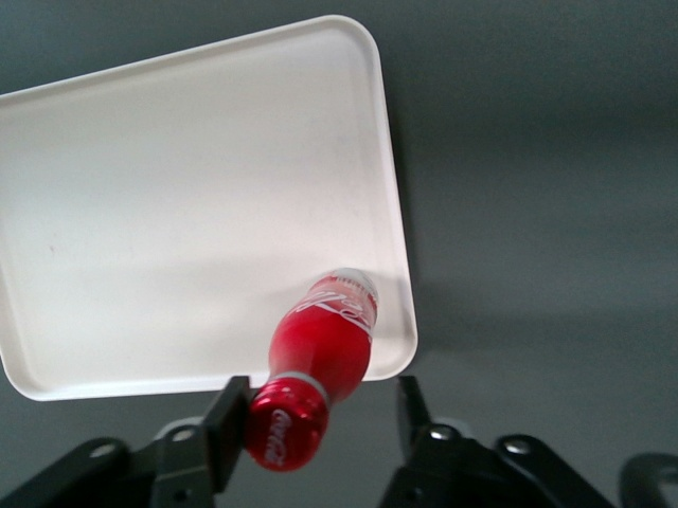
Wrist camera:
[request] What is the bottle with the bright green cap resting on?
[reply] The bottle's cap is red, not green, and it is resting on a white tray.
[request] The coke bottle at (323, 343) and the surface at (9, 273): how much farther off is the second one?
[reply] Roughly 7.5 inches.
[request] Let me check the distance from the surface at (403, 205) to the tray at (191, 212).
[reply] Roughly 6.6 inches.
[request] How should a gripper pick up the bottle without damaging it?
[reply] Close the jaws gently around the body of the bottle and lift it steadily, without squeezing too hard.
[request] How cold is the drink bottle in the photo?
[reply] The photo can't show the bottle's temperature, so I can't tell.
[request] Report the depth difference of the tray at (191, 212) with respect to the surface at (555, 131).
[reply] Roughly 2.0 inches.
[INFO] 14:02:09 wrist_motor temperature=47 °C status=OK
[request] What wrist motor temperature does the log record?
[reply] 47 °C
